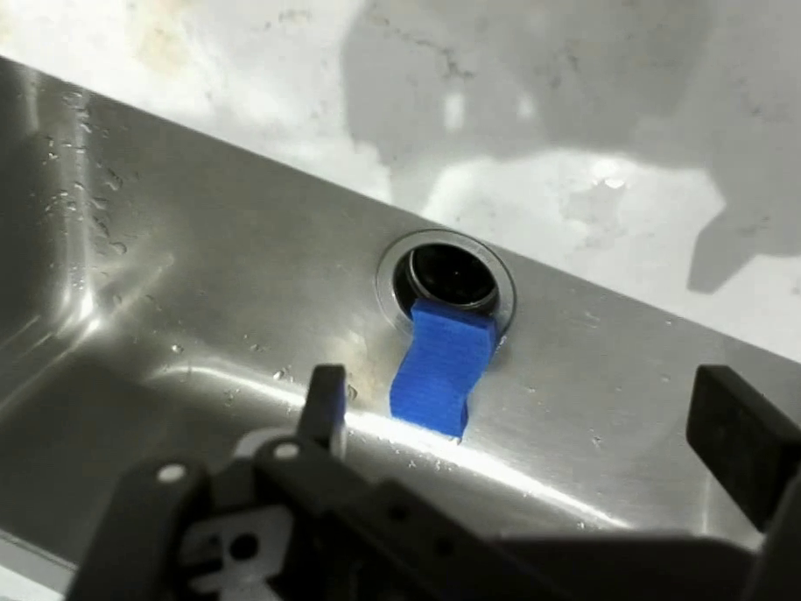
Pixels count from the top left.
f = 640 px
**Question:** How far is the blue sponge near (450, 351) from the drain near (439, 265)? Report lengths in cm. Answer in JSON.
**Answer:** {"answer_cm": 7}

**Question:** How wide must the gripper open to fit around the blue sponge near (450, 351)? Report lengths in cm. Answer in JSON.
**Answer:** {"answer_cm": 6}

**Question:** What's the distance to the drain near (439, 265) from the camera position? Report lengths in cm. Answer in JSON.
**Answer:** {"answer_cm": 51}

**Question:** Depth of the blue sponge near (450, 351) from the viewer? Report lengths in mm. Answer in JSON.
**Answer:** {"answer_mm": 532}

